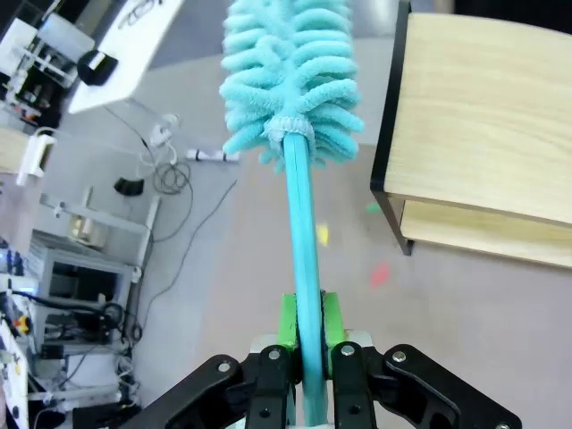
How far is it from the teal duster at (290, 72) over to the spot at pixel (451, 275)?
That's roughly 0.496 m.
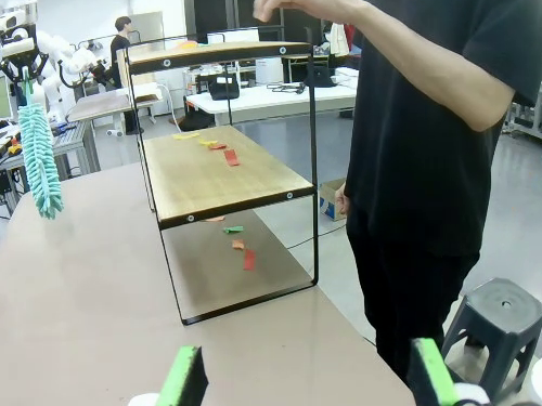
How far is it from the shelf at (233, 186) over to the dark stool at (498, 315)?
That's roughly 0.952 m.
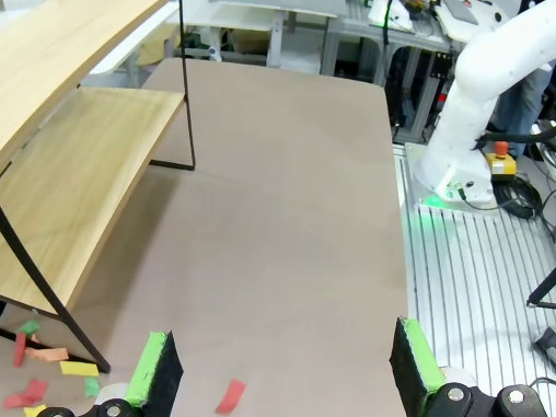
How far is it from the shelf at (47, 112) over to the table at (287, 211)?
That's roughly 0.452 m.
